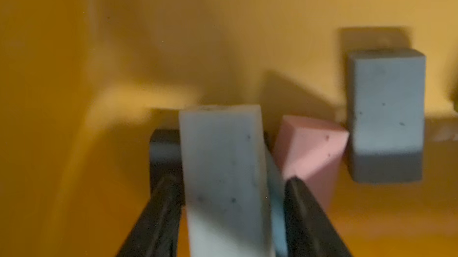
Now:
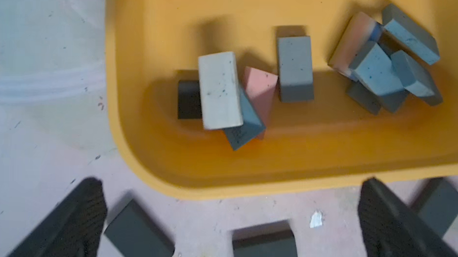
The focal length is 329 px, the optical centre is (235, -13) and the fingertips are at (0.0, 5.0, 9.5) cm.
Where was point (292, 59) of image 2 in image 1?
[382, 103]
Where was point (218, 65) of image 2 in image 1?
[224, 141]
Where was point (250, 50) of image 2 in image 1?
[293, 78]
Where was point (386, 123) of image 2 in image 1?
out of view
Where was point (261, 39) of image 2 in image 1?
[317, 57]
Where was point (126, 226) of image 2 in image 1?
out of view
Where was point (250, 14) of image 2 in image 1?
[295, 4]
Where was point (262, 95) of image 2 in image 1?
[317, 174]
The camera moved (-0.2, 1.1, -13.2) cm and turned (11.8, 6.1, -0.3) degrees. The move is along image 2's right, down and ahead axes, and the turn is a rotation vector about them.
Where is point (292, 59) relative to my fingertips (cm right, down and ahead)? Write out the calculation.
In image 1: (382, 103)
Lens distortion: small
Without the rotation = (382, 103) rotated by (-11.8, -6.1, 0.3) degrees = (353, 180)
Disparity in y = 180 − 59 = 121 px
Pixels from centre = 180 − (-13) = 193 px
Depth = (focal length × move down − pixels from centre × move ahead) ÷ disparity = (329 × 1.1 − 193 × (-13.2)) ÷ 121 = (361.9 − (-2547.6)) ÷ 121 = 2909.5 ÷ 121 = 24.0 cm
Right of the camera ≈ 4.1 cm
Down from the camera ≈ 4.9 cm
Offset = (right, down, depth) − fingertips = (4.1, 4.9, 24.0) − (0.0, 5.0, 9.5) = (4.1, -0.1, 14.5) cm
Between the fingers? no
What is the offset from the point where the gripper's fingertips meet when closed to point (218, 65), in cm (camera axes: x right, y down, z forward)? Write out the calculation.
In image 1: (224, 141)
Lens distortion: small
Without the rotation = (224, 141) rotated by (-11.8, -6.1, 0.3) degrees = (184, 236)
Disparity in y = 236 − 65 = 171 px
Pixels from centre = 236 − (-13) = 249 px
Depth = (focal length × move down − pixels from centre × move ahead) ÷ disparity = (329 × 1.1 − 249 × (-13.2)) ÷ 171 = (361.9 − (-3286.8)) ÷ 171 = 3648.7 ÷ 171 = 21.3 cm
Right of the camera ≈ -1.1 cm
Down from the camera ≈ 4.7 cm
Offset = (right, down, depth) − fingertips = (-1.1, 4.7, 21.3) − (0.0, 5.0, 9.5) = (-1.1, -0.3, 11.8) cm
Between the fingers? no
